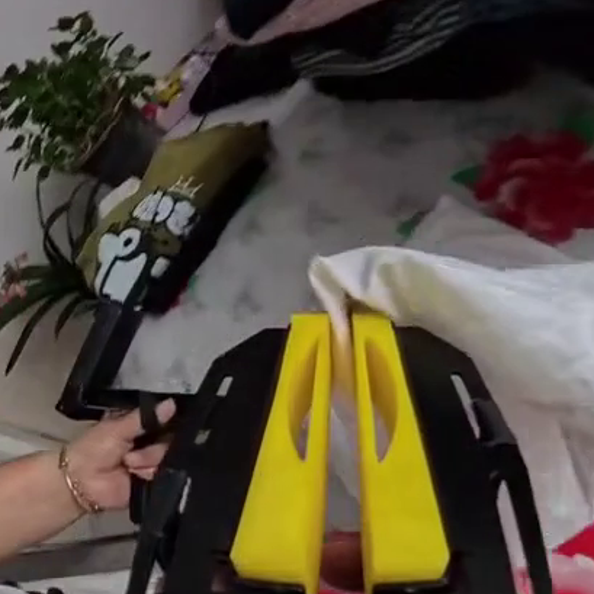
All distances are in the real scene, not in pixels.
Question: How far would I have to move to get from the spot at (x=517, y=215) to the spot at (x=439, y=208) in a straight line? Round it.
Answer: about 4 inches

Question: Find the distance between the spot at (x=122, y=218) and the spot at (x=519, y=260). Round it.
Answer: about 26 inches

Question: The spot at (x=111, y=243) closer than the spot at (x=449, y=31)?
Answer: nope

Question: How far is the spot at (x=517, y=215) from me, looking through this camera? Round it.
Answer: about 15 inches

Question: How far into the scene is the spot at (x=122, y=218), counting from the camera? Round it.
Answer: about 29 inches

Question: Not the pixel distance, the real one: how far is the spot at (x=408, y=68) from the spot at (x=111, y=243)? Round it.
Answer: about 22 inches

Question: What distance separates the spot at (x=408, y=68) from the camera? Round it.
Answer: about 19 inches

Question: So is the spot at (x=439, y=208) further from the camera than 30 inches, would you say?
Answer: nope

